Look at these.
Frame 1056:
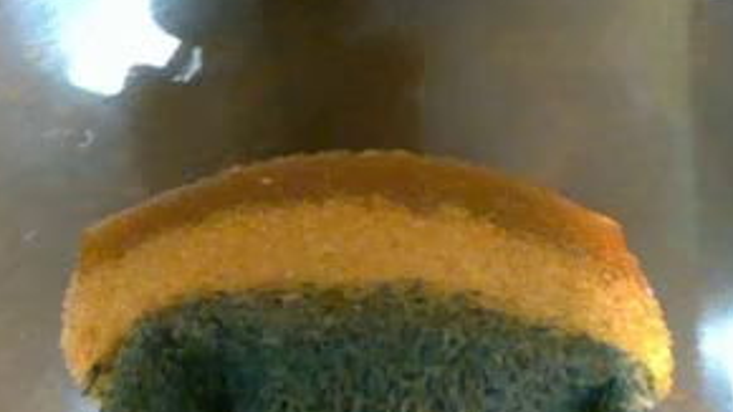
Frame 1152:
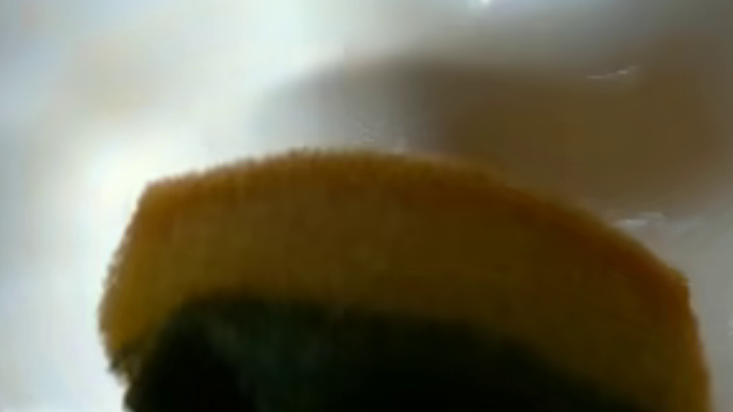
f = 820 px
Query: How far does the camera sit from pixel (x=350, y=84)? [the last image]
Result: 108mm
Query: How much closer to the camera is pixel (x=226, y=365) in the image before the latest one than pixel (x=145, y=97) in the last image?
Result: 48mm
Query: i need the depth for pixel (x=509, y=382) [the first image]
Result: 74mm
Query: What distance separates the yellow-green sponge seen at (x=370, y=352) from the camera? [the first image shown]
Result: 72mm
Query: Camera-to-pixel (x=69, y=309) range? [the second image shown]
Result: 143mm
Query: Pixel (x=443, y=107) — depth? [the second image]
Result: 105mm
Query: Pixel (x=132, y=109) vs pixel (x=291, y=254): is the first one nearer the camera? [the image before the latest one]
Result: nope
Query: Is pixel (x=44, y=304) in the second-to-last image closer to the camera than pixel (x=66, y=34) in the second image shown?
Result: nope
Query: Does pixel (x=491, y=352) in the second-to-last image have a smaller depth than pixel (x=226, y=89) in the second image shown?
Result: yep
